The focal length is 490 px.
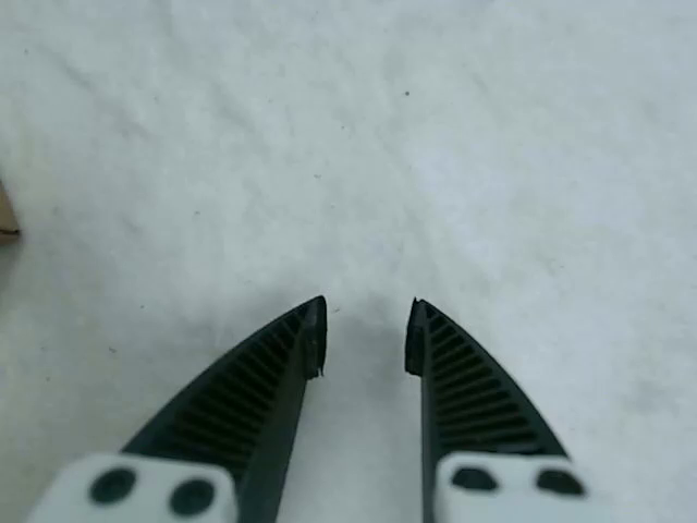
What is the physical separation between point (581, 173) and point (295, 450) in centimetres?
11.5

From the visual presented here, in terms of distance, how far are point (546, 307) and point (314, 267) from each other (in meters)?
0.068

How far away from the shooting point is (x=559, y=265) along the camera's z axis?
142mm

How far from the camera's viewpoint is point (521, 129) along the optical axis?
5.73 inches

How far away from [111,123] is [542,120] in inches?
5.11

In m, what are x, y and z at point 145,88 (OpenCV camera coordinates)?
(-0.060, -0.051, 0.153)

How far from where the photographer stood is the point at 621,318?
0.461ft

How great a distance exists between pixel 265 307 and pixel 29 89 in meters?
0.101

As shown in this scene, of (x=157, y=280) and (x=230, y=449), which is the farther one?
(x=157, y=280)

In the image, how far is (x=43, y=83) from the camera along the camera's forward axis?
155 millimetres

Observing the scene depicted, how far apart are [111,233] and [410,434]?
106 mm

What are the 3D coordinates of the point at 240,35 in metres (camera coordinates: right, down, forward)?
(-0.031, -0.067, 0.152)

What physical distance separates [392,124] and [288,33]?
0.043 meters

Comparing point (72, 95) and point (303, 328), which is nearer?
point (303, 328)

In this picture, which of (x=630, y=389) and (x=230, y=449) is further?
(x=630, y=389)

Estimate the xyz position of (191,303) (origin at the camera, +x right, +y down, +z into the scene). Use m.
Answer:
(-0.045, 0.015, 0.147)

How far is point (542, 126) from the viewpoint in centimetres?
14.5

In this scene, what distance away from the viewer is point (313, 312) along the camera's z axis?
12.3cm

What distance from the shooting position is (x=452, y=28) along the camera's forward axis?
0.488 ft

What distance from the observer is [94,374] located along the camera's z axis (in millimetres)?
147

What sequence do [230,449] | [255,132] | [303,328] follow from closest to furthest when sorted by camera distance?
1. [230,449]
2. [303,328]
3. [255,132]

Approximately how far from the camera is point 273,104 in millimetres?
150

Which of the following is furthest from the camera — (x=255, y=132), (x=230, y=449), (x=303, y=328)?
(x=255, y=132)
